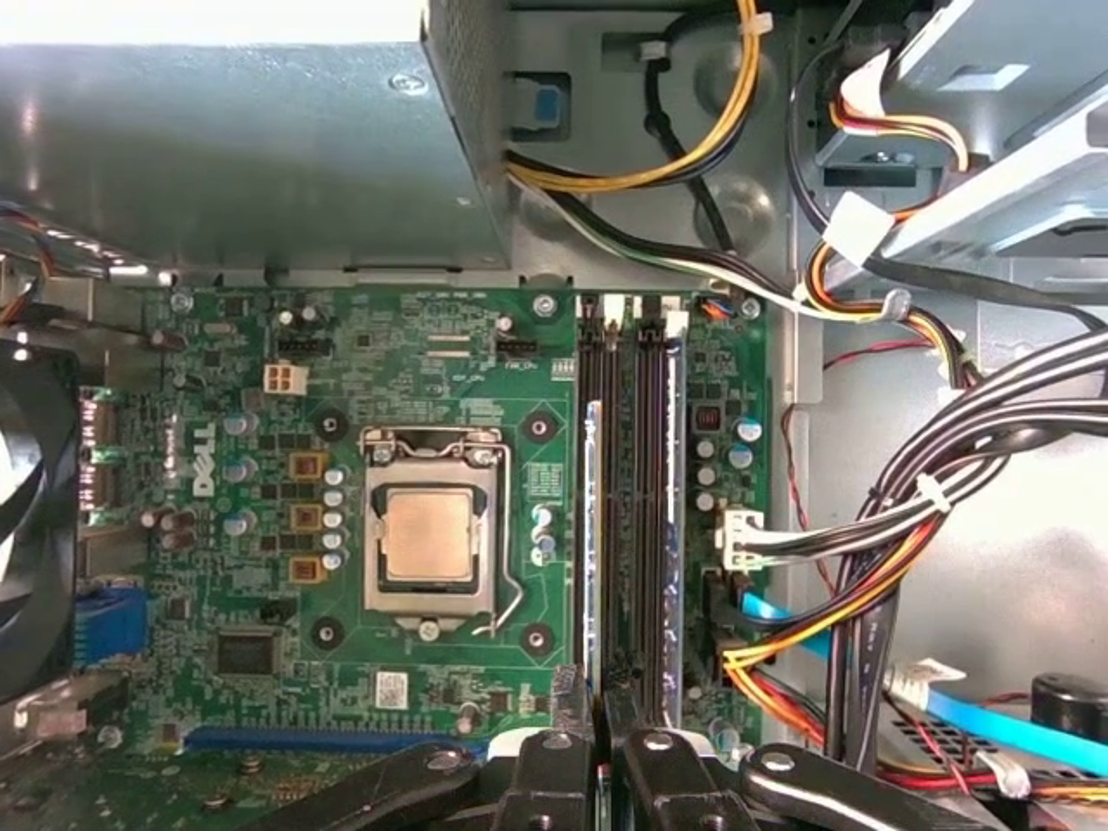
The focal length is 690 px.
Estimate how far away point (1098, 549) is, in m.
0.260
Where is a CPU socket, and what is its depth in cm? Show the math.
Pixel: (437, 480)
Endpoints: (440, 427), (442, 630)
Apparent size = √((442 - 440)² + (630 - 427)²) = 203 px
Physical size ≈ 7.2 cm
Depth = focal length × physical size / apparent size = 690 × 7.2 / 203 = 24.5 cm
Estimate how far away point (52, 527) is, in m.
0.197
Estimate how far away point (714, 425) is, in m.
0.237
